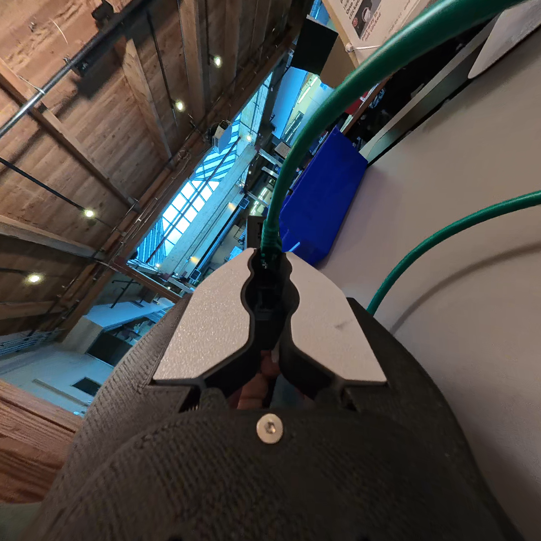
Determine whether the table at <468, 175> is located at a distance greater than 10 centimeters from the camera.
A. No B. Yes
B.
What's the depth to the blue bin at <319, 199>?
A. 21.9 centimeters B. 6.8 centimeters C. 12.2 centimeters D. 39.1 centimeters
D.
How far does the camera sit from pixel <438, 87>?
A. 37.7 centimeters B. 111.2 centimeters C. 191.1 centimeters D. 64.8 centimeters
A.
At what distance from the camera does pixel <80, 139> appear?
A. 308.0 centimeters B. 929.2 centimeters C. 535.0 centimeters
A.
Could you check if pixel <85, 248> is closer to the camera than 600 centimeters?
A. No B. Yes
B.
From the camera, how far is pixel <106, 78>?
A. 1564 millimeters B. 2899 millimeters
B.
